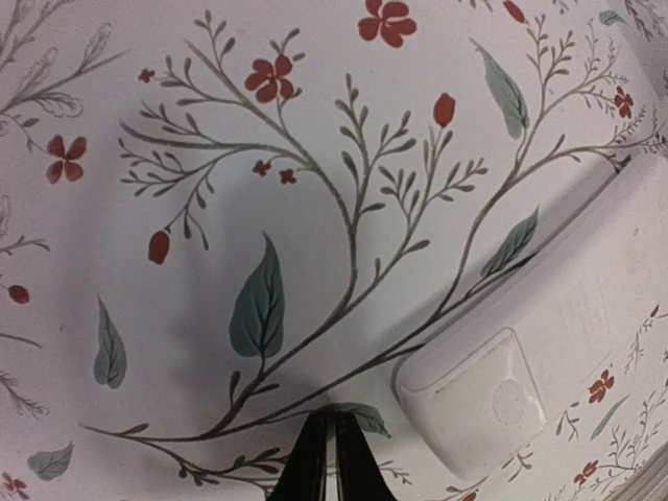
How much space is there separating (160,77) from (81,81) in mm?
23

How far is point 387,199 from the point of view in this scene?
0.295 ft

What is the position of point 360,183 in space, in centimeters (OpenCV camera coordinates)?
(0.7, -1.5, 8.8)

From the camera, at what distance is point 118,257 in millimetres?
80

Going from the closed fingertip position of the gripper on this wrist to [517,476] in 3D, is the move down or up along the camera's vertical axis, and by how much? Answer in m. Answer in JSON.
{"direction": "down", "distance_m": 0.048}

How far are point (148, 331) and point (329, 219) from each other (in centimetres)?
5.6

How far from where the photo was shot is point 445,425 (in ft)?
0.278

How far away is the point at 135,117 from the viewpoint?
7.6cm

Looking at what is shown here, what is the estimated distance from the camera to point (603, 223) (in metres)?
0.088

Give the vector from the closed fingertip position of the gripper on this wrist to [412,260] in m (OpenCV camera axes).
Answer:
(0.022, -0.048, 0.001)

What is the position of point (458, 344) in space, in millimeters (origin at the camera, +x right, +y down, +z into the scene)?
(33, 26, 85)

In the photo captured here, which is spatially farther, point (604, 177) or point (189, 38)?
point (604, 177)

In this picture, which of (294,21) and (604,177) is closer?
(294,21)

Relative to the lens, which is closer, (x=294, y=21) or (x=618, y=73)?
(x=294, y=21)

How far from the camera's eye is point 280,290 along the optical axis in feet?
0.290

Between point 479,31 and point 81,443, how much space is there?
7.09 inches

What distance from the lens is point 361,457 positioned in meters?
0.068

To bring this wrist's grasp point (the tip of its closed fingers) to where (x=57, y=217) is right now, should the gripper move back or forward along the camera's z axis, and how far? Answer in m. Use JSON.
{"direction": "back", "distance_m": 0.018}

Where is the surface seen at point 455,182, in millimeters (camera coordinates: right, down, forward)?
(34, -17, 93)

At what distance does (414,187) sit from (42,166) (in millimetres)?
101

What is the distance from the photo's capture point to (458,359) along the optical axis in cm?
8.3

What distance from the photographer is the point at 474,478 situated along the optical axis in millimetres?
90

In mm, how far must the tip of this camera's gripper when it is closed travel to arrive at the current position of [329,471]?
21

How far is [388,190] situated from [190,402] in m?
0.080

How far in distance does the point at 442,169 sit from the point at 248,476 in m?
0.109
